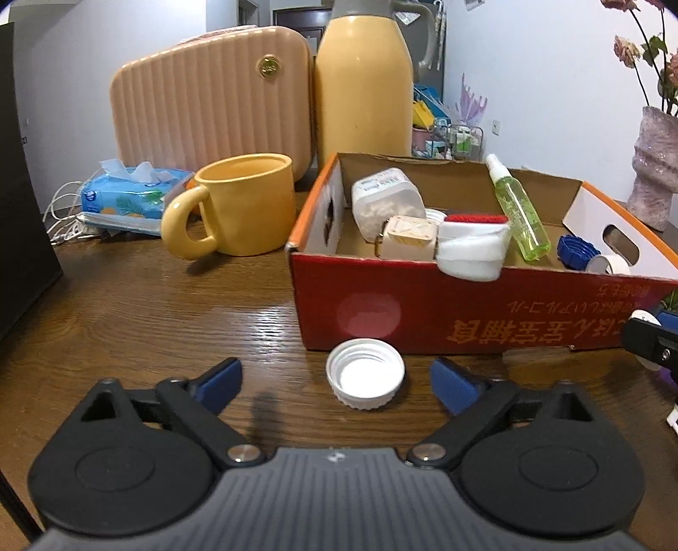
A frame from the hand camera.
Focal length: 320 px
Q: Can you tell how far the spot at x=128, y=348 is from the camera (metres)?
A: 0.192m
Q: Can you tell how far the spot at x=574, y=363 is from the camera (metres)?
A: 0.170m
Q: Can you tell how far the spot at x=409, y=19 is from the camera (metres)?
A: 2.019m
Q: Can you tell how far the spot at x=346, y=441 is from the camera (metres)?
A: 0.144m
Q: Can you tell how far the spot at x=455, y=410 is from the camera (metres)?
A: 0.113m
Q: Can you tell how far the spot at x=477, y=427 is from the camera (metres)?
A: 0.068m
